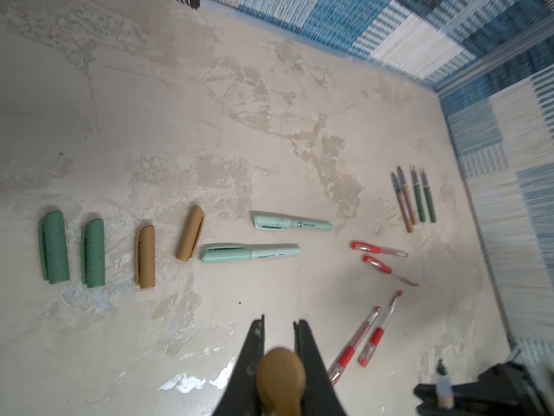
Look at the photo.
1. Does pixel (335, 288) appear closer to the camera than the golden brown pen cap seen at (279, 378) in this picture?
No.
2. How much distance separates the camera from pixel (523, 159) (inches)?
Around 23.7 in.
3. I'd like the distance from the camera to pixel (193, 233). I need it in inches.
Around 10.3 in.
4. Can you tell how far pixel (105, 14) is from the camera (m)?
Around 0.270 m.
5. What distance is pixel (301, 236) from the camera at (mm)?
Around 346 mm.
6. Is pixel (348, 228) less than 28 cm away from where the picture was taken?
No.
